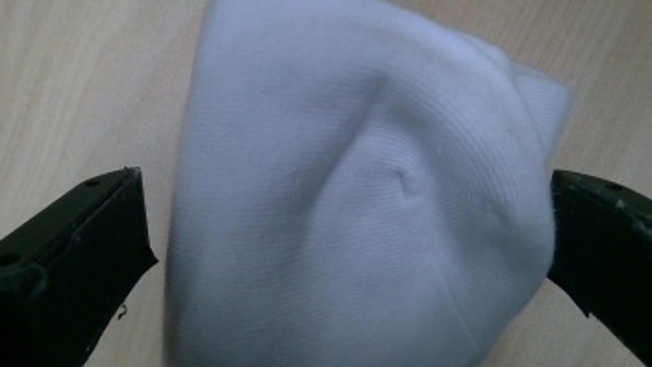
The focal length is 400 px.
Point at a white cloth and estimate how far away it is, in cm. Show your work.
Position in the image: (362, 249)
Endpoints: (178, 174), (550, 214)
Size in pixels = sqrt((550 - 178)^2 + (214 - 174)^2) = 374 px
Physical size: about 6.9 cm
Distance = focal length * physical size / size in pixels = 400 * 6.9 / 374 = 7.4 cm
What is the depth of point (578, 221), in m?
0.078
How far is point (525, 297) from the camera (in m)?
0.075
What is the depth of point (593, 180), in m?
0.080
